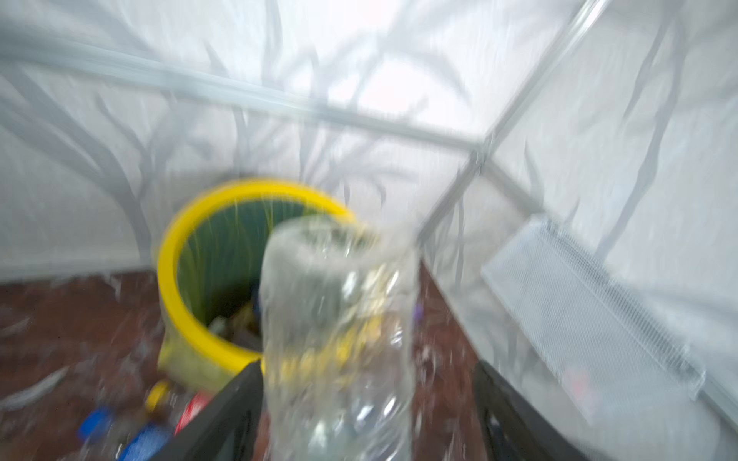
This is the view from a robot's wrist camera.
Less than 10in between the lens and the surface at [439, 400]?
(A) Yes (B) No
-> (B)
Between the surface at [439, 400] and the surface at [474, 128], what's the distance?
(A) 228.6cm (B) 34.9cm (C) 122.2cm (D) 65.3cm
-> (D)
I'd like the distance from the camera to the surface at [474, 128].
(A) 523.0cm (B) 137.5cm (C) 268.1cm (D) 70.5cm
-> (D)
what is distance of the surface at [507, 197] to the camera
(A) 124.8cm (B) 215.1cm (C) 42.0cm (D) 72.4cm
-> (D)
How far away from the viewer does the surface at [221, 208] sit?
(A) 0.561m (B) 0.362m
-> (B)
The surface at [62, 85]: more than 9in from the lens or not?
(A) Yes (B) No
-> (A)
